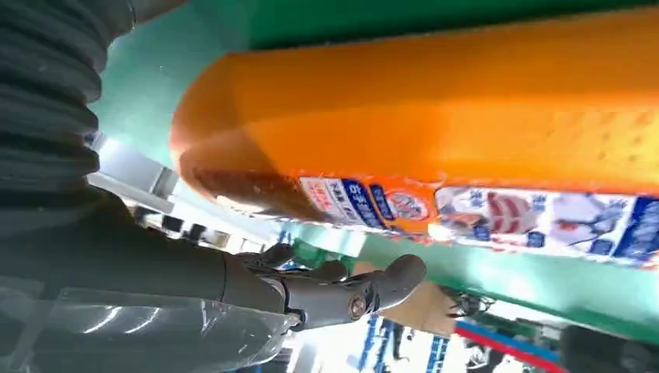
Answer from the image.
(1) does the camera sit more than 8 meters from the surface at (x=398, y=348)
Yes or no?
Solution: no
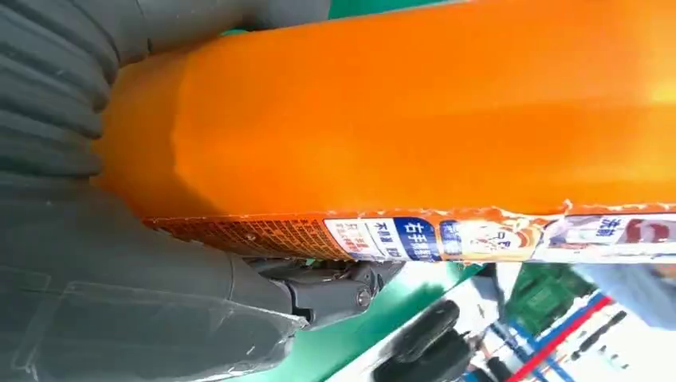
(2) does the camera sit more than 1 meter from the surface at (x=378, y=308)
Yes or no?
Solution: no
